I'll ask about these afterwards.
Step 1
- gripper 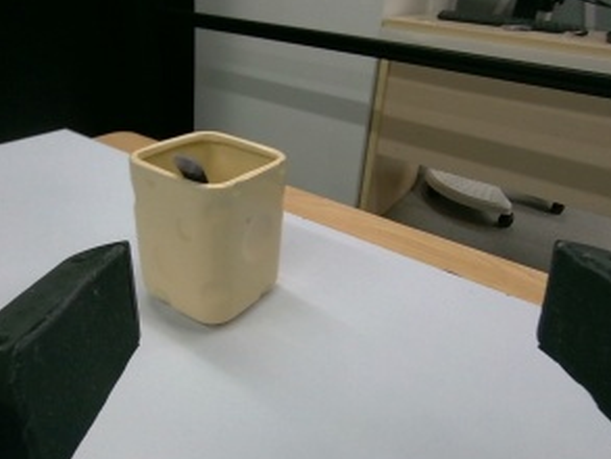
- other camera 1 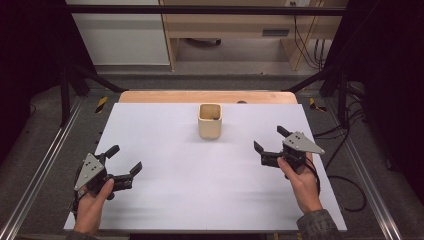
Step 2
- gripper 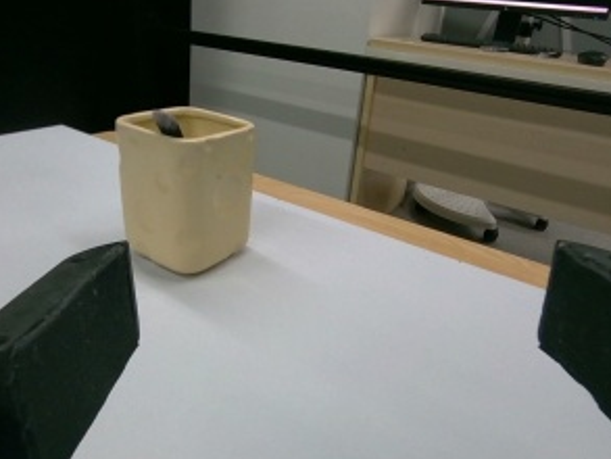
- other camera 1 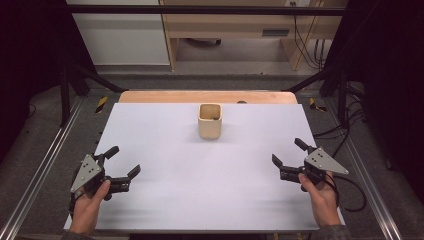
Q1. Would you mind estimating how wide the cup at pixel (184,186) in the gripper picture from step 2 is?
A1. approx. 0.097 m

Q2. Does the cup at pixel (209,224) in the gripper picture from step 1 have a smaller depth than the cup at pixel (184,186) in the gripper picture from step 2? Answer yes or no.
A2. yes

